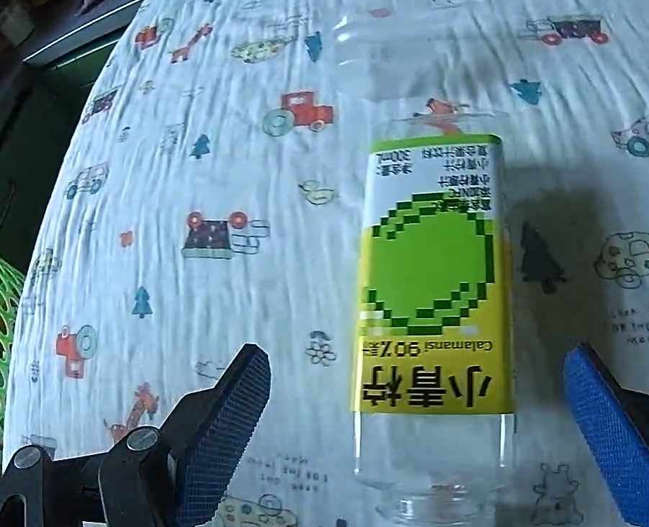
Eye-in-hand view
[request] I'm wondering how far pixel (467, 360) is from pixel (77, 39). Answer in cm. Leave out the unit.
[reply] 68.9
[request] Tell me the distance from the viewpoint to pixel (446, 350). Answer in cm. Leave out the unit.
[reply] 12.9
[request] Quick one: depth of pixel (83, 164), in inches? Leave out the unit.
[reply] 12.6
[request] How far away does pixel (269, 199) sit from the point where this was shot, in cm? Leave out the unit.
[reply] 23.2
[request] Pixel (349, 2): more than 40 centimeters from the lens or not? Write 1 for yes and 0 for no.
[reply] 0
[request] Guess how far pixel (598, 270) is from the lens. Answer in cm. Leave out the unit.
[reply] 15.8
